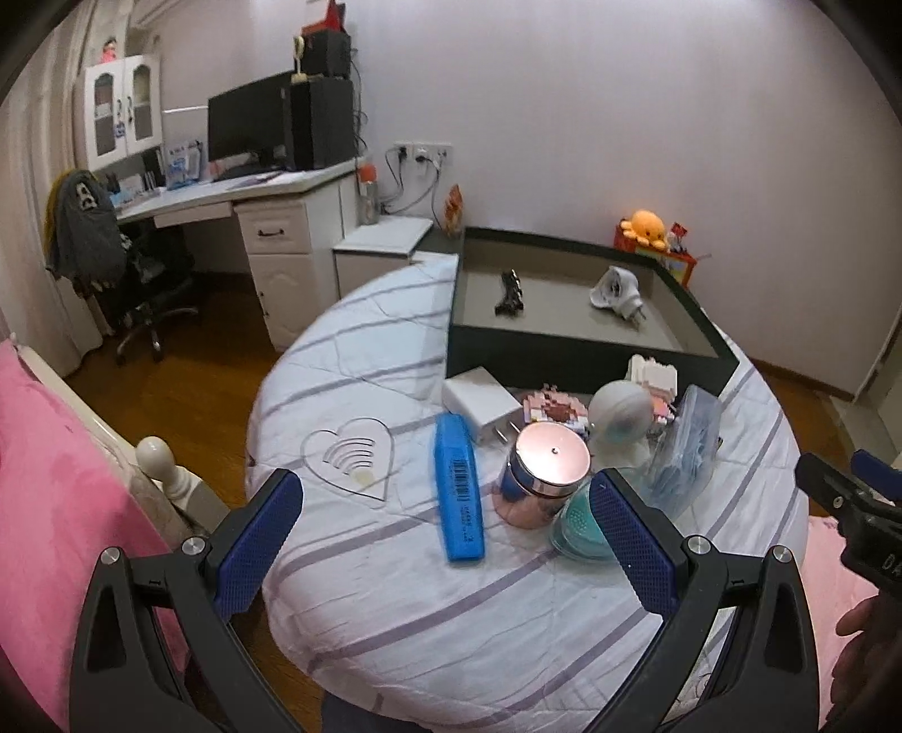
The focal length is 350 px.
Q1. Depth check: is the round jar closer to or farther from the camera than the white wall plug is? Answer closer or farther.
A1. closer

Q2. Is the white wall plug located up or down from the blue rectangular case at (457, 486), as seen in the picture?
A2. up

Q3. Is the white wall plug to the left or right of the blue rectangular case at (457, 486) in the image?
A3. right

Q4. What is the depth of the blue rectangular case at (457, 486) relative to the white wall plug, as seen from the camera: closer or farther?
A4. closer

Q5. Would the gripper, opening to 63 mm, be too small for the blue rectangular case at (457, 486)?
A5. no

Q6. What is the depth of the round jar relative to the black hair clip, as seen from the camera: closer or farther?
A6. closer

